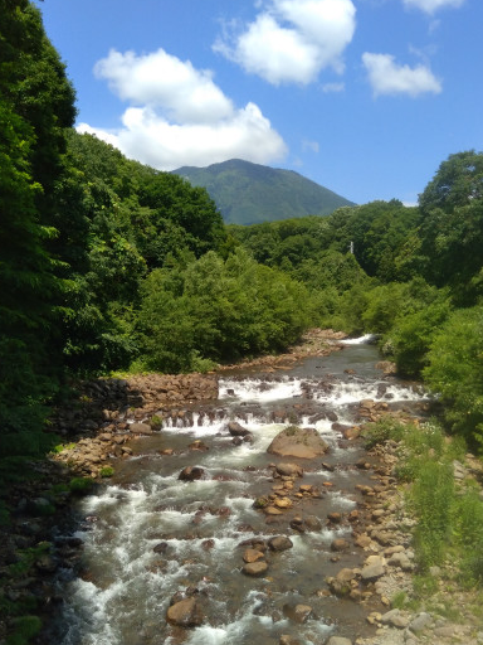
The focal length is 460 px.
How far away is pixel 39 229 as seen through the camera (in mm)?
10066

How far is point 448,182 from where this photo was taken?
34.7 m

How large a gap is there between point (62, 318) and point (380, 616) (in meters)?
15.7

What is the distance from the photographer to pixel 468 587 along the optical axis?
8197 millimetres

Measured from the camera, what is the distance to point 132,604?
8.70 meters

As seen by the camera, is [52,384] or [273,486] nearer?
[52,384]

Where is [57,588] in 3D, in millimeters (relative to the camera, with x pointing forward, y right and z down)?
(9028, -3561, 5155)

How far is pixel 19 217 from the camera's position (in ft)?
30.9

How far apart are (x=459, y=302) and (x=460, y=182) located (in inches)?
460

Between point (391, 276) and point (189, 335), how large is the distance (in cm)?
4343

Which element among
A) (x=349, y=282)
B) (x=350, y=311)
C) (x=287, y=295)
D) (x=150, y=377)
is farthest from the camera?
(x=349, y=282)

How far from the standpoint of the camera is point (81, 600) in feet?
28.8

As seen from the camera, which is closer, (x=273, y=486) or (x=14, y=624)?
(x=14, y=624)

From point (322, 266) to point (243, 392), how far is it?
52.4 meters

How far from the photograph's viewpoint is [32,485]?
12.8 meters

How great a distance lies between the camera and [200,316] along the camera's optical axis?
29812 mm

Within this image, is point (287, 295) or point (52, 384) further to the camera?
point (287, 295)

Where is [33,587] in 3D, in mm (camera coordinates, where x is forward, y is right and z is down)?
(8900, -3957, 5046)

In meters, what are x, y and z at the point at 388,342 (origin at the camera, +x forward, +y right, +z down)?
(32.52, 10.44, 1.40)

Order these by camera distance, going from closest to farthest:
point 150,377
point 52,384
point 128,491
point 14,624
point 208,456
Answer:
point 14,624
point 52,384
point 128,491
point 208,456
point 150,377

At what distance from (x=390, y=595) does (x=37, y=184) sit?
11.1 metres

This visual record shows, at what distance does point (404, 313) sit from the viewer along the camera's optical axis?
33105 millimetres

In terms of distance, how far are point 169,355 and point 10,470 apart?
17.8 metres
